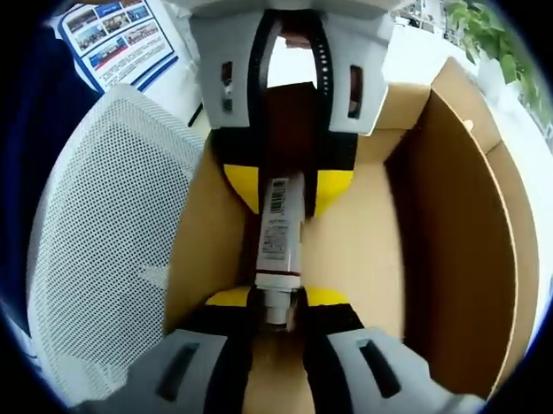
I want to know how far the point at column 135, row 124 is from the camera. Approximately 14.7 cm
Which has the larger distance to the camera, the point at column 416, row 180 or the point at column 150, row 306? The point at column 150, row 306
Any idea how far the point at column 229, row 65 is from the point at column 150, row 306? Approximately 22.4 cm
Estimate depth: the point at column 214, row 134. Approximately 9.2 cm
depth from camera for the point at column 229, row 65 Approximately 6.3 cm
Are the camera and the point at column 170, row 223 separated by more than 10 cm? Yes
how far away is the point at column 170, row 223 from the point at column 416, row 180 Approximately 25.4 cm
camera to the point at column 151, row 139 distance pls Approximately 16.9 cm
